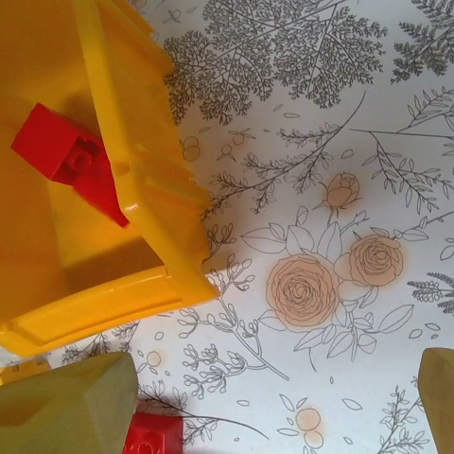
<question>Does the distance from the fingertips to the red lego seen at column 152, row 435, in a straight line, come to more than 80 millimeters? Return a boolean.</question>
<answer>True</answer>
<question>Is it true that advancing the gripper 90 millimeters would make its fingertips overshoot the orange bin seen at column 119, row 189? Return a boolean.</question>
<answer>True</answer>
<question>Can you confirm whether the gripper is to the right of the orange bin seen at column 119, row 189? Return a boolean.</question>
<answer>True</answer>
